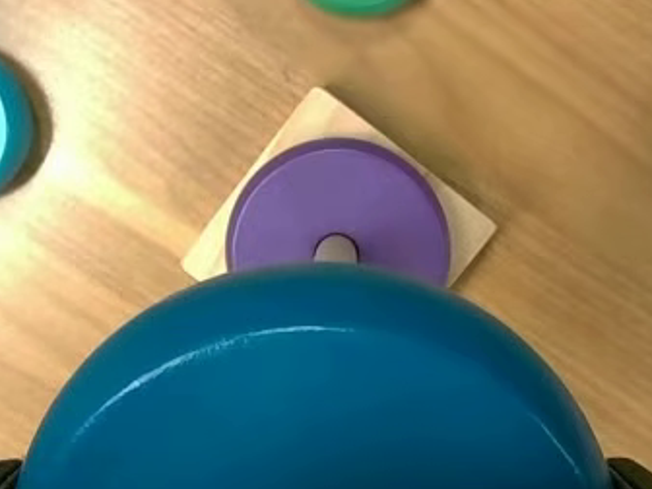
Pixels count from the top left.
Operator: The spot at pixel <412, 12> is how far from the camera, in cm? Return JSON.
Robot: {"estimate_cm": 27.9}
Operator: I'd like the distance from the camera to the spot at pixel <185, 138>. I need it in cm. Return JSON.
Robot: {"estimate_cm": 28.8}
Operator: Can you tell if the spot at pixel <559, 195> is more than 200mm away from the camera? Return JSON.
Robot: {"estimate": true}
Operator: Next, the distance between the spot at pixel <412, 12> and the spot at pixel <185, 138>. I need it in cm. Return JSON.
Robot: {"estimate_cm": 9.8}
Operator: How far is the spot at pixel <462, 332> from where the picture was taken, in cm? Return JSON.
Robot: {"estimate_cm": 7.7}
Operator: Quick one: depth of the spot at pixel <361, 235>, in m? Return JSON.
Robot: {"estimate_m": 0.254}
